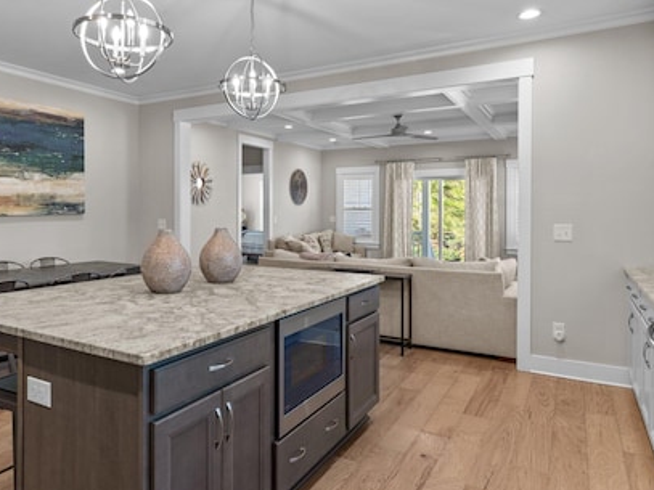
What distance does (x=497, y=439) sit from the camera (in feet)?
10.1

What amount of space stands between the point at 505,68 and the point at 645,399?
2475 mm

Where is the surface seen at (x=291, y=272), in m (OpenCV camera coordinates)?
(-0.23, 0.16, 3.21)

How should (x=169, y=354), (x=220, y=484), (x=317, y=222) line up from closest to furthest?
(x=169, y=354), (x=220, y=484), (x=317, y=222)

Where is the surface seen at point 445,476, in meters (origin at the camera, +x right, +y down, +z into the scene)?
(0.55, 1.10, 2.64)

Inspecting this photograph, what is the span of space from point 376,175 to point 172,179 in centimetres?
490

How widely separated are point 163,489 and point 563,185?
3578 millimetres

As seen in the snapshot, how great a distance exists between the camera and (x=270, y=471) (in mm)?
2086

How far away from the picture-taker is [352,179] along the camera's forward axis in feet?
32.9

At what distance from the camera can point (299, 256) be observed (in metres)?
5.55

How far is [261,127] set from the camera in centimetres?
764

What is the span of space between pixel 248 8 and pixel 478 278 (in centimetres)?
283

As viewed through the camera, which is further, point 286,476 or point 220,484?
point 286,476

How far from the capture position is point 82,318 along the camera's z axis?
1.78 m

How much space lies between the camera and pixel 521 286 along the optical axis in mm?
4232

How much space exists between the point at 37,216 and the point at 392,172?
6.32m

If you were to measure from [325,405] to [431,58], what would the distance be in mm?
3108

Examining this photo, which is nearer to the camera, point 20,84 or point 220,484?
point 220,484

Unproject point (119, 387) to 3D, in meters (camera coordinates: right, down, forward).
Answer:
(-0.61, 0.42, 1.47)

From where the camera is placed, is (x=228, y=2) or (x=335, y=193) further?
(x=335, y=193)

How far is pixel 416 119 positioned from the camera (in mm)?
7408

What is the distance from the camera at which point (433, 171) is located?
9.36 metres

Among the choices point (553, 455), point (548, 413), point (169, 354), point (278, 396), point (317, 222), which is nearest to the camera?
point (169, 354)
